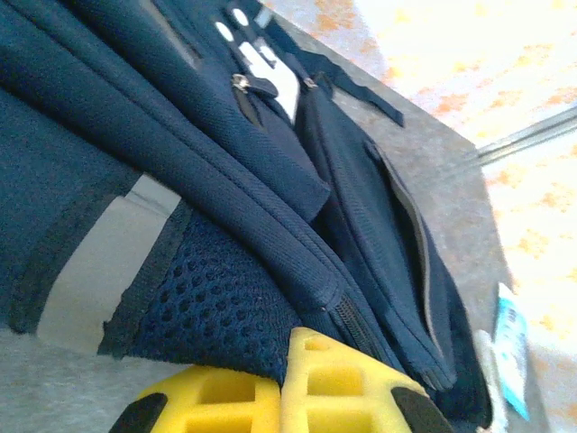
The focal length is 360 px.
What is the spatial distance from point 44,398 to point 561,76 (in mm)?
742

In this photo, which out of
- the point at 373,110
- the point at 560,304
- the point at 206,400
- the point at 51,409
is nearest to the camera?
the point at 206,400

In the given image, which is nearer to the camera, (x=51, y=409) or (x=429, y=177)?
(x=51, y=409)

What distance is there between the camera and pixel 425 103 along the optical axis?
0.598 meters

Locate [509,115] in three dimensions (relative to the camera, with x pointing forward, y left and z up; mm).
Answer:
(644, -414, 186)

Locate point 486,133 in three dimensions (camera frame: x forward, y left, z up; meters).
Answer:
(0.699, -0.402, 0.166)

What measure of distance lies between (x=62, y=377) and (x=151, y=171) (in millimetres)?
179

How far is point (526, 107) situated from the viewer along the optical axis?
2.051ft

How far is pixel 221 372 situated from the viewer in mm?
71

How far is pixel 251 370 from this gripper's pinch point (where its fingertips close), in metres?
0.029

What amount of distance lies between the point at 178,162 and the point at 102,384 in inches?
7.29

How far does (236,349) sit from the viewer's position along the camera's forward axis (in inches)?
2.51

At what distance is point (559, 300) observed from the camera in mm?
616

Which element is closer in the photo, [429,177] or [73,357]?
[73,357]

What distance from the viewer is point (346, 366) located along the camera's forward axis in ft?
0.234

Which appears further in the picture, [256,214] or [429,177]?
[429,177]

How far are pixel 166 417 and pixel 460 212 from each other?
0.602 metres

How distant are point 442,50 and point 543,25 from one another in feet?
0.404

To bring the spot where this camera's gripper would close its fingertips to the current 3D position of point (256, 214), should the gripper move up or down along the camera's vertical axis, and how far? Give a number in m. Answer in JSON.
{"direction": "up", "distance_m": 0.035}

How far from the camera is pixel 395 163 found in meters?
0.483

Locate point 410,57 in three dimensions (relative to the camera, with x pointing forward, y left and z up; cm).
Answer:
(50.0, -18.0, 22.7)

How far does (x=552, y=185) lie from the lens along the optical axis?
656 millimetres

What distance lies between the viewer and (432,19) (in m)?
0.442

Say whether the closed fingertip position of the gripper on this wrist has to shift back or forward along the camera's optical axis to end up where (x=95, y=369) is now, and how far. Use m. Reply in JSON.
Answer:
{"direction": "forward", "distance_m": 0.104}

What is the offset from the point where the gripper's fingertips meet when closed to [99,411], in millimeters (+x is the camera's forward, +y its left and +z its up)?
(100, 103, -73)

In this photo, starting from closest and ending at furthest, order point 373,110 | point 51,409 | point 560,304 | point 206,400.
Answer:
1. point 206,400
2. point 51,409
3. point 373,110
4. point 560,304

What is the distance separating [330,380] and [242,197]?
1.69 inches
